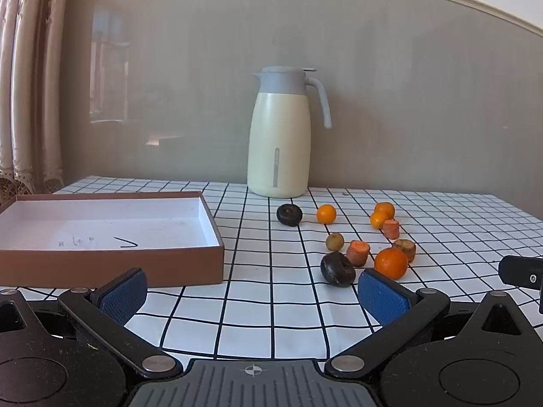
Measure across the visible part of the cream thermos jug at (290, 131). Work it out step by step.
Real size ~ 26.8 cm
Edge pixels: (285, 197), (295, 68)
Apparent size = sqrt((295 - 285)**2 + (197 - 68)**2) = 129 px
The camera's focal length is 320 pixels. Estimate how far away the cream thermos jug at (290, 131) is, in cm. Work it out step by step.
Distance = focal length * real size / apparent size = 320 * 26.8 / 129 = 66.5 cm
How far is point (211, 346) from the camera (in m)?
0.248
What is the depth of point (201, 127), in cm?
77.1
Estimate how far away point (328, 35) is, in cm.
70.3
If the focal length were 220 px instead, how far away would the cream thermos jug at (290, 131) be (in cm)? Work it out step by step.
Distance = focal length * real size / apparent size = 220 * 26.8 / 129 = 45.7 cm
